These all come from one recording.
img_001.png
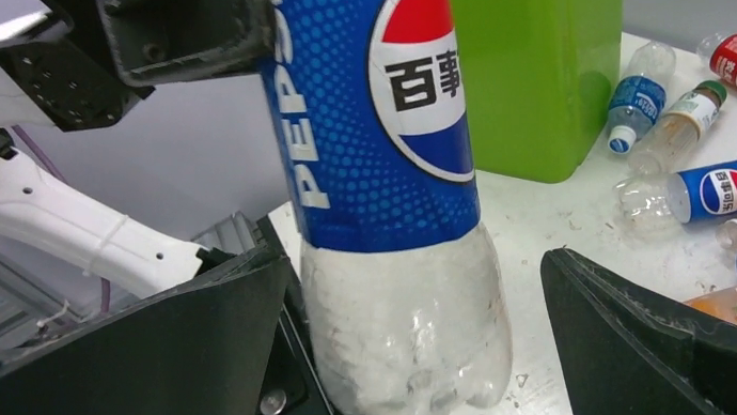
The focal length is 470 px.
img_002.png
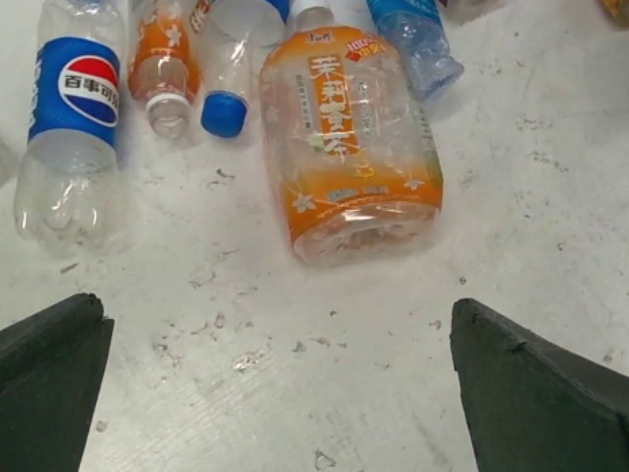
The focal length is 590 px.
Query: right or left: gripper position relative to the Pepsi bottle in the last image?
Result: Right.
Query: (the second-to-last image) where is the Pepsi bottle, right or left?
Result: Right.
